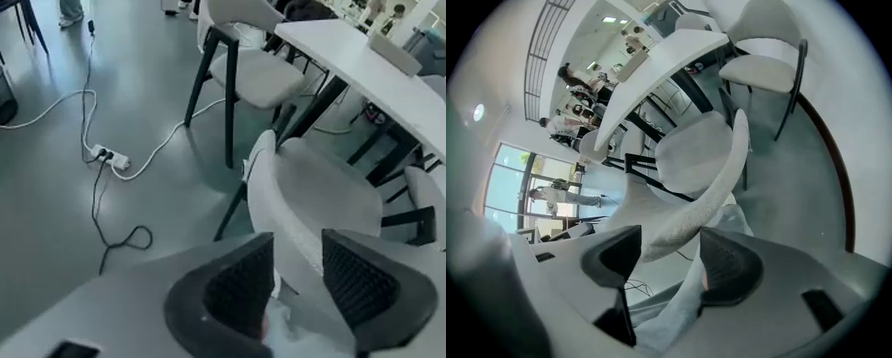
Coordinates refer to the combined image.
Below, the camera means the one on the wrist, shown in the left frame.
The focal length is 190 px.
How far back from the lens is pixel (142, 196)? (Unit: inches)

34.7 in

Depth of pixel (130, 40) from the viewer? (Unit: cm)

133.6 cm

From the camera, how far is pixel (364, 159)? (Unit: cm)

115.1 cm

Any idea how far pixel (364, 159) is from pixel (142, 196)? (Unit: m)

1.444 m

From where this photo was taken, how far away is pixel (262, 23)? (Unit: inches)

28.4 in

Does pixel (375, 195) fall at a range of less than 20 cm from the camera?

no

